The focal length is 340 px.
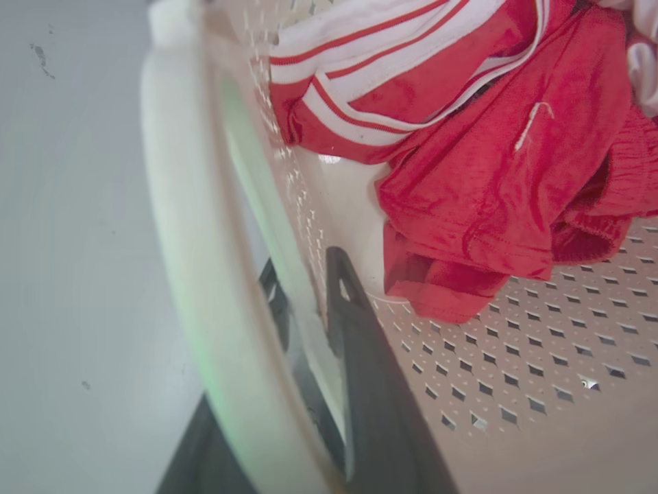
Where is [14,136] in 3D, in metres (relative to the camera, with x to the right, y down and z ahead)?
(-0.379, -0.133, 0.374)

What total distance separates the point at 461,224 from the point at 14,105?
50.7 cm

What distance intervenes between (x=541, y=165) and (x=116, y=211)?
44.7cm

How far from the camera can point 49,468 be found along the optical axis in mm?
382

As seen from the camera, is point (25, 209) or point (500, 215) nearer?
point (500, 215)

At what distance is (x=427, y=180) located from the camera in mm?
239

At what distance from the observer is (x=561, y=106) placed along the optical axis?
8.87 inches

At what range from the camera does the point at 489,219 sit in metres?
0.232

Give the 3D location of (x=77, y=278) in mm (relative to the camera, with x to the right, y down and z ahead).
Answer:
(-313, 40, 404)

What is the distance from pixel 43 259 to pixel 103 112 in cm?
20.2

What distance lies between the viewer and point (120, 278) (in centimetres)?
41.8

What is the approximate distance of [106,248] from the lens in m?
0.414

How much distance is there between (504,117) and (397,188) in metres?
0.086

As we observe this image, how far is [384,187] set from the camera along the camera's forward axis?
249 millimetres

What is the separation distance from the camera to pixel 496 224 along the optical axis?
230mm

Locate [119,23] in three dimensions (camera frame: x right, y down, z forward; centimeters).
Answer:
(-23.8, -25.5, 35.7)

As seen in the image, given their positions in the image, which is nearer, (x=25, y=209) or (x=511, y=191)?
(x=511, y=191)

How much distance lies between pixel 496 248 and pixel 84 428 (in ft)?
1.584

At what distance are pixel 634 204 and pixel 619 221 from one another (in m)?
0.017

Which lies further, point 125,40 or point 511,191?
point 125,40

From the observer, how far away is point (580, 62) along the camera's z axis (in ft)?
0.726
